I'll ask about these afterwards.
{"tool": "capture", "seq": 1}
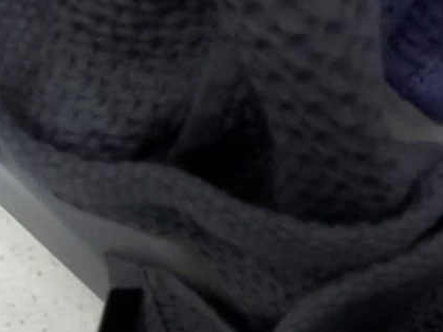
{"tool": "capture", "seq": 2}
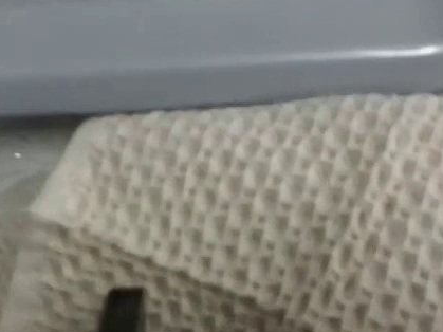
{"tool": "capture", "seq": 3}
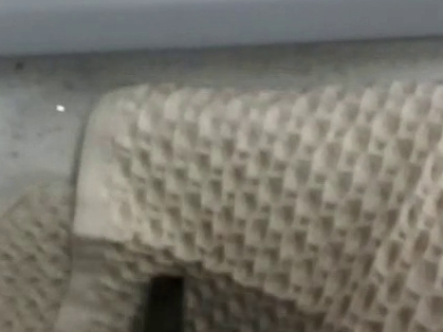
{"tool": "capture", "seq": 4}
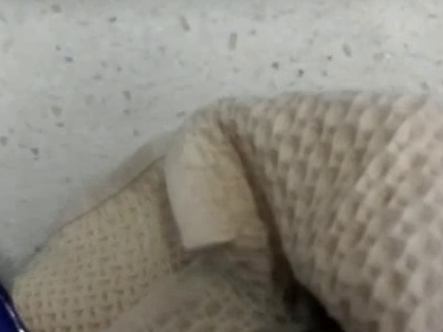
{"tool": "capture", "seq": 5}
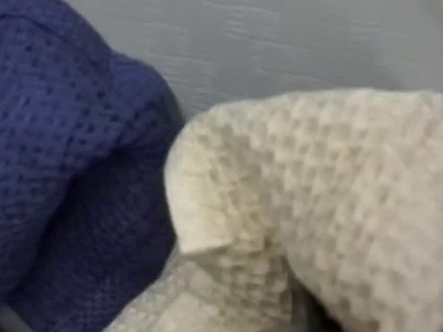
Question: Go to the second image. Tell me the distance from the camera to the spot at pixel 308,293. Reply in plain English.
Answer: I'd say 14.6 centimetres.

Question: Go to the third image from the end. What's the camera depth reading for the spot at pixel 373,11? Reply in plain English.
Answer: 14.3 centimetres from the camera.

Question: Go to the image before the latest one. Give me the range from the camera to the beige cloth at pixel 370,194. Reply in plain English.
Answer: It's about 13.9 centimetres away.

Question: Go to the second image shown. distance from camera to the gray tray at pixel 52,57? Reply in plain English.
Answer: About 16.8 centimetres.

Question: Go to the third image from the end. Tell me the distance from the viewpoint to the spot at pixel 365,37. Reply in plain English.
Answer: I'd estimate 14.5 centimetres.

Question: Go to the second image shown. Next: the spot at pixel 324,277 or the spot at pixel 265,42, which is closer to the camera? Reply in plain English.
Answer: Going with the spot at pixel 324,277.

